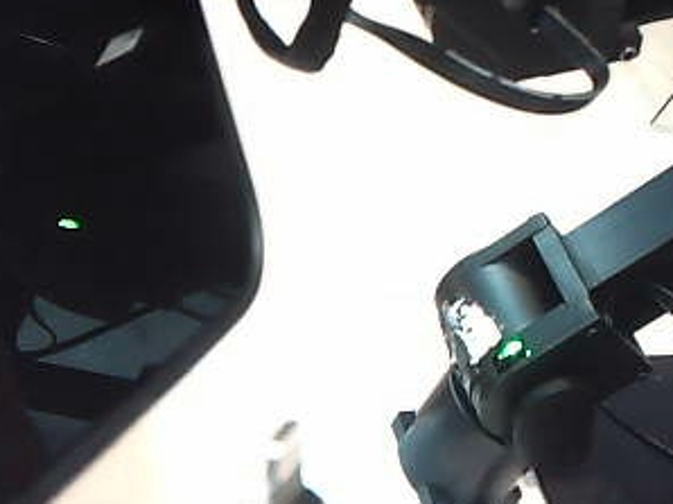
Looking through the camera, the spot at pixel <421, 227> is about 676 millimetres away.
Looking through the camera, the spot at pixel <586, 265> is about 418 millimetres away.
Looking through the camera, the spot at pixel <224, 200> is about 122 millimetres away.
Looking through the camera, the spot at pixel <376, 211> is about 668 millimetres away.
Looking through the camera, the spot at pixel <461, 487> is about 501 millimetres away.
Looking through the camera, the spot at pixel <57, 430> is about 90 millimetres away.
